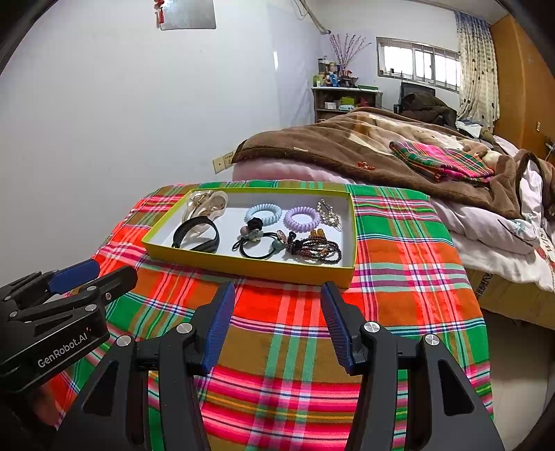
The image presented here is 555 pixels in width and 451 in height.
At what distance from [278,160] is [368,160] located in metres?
0.271

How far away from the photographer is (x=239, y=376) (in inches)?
5.91

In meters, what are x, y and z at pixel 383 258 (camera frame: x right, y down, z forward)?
(0.130, 0.031, 0.234)

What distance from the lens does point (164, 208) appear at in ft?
1.266

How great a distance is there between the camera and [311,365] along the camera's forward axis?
154 millimetres

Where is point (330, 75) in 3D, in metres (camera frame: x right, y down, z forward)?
(0.603, -1.735, 1.832)

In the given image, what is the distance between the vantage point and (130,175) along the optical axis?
81.5 centimetres

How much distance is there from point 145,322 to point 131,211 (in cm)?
30.9

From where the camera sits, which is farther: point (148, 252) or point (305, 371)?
point (148, 252)

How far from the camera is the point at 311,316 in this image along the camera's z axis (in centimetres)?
19.1

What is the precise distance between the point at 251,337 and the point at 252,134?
1507 millimetres

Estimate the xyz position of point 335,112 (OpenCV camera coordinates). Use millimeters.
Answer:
(665, -1336, 2025)

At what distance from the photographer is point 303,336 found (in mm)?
177

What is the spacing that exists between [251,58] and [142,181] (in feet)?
3.738

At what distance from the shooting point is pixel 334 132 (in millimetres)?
660

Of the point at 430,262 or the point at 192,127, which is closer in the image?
the point at 430,262

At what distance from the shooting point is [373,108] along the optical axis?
1.381 meters

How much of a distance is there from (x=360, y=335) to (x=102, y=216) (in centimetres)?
106.6

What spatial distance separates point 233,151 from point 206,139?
0.242 metres

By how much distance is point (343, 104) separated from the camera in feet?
6.452

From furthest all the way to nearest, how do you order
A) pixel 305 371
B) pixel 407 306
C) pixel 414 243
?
pixel 414 243 → pixel 407 306 → pixel 305 371

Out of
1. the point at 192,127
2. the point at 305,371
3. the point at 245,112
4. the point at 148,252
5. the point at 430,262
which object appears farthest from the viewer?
the point at 245,112

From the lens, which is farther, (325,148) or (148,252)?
(325,148)
